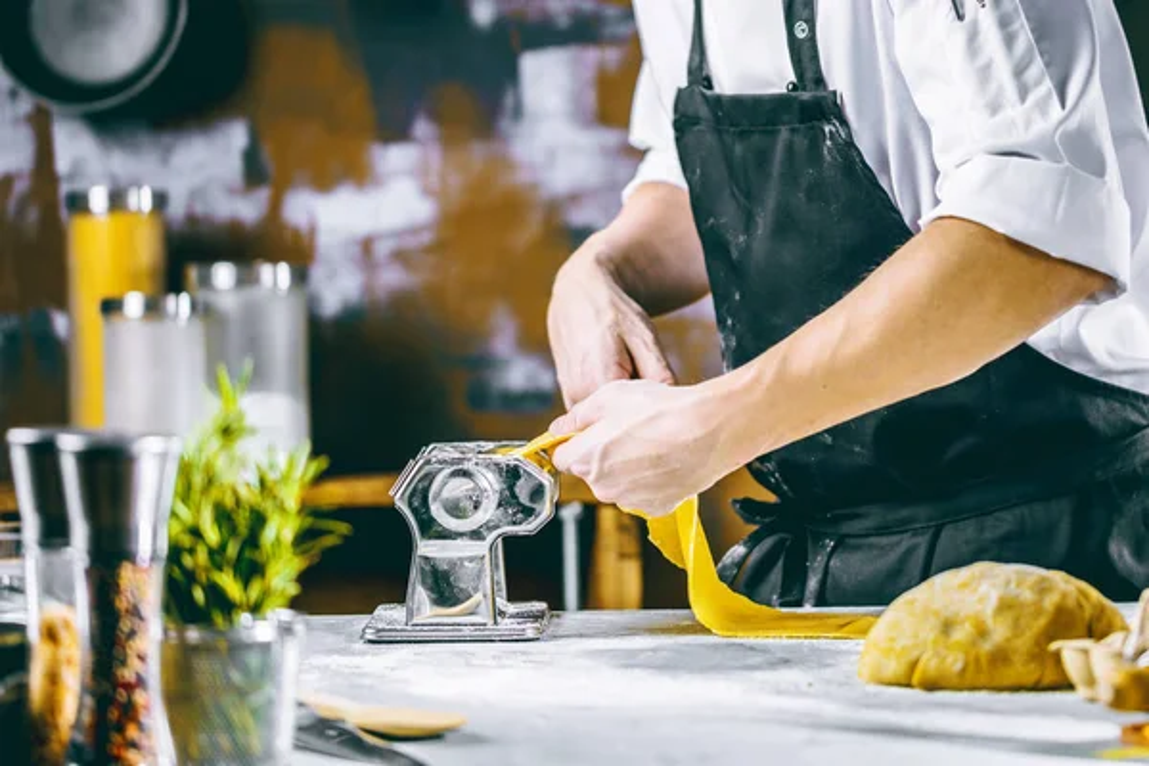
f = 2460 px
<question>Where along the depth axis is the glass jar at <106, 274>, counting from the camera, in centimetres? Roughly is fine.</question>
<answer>312 cm</answer>
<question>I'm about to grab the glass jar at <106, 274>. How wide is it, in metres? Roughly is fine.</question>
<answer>0.12 m</answer>
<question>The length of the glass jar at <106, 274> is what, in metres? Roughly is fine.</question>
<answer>0.30 m</answer>
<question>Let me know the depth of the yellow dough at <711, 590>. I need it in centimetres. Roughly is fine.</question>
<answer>210 cm</answer>
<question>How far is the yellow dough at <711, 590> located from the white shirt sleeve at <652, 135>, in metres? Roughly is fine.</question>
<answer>0.79 m</answer>
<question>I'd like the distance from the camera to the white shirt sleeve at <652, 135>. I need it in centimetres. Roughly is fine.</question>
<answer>275 cm</answer>
